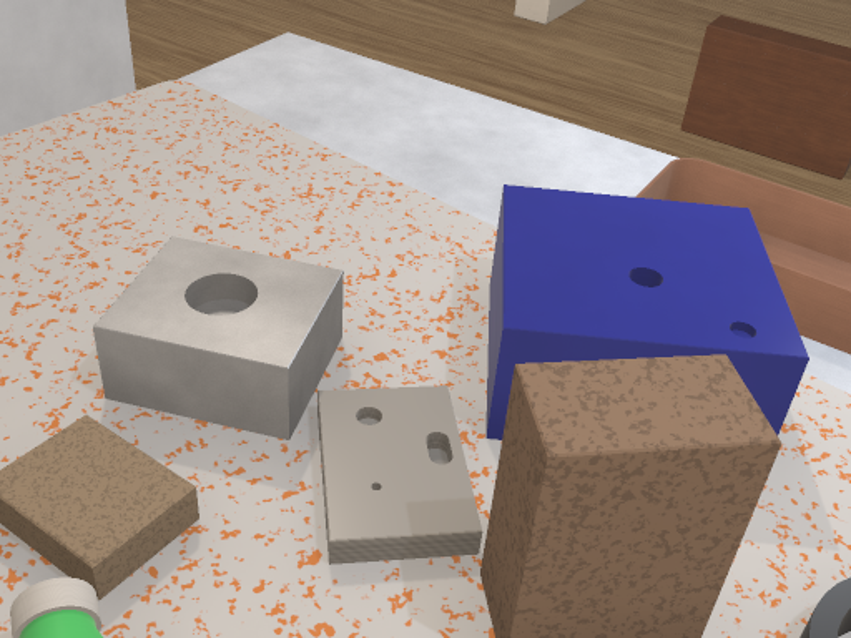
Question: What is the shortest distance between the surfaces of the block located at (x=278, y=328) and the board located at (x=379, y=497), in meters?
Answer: 0.007

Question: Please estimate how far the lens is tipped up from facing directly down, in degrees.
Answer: 53

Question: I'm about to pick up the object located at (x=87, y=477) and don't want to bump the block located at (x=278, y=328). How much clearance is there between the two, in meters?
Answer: 0.032

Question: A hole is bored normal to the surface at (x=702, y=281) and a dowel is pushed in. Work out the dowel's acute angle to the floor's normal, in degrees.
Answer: 0

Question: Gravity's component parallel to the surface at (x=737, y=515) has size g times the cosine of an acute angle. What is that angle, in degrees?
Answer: 0

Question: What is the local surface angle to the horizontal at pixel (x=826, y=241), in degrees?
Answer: 90

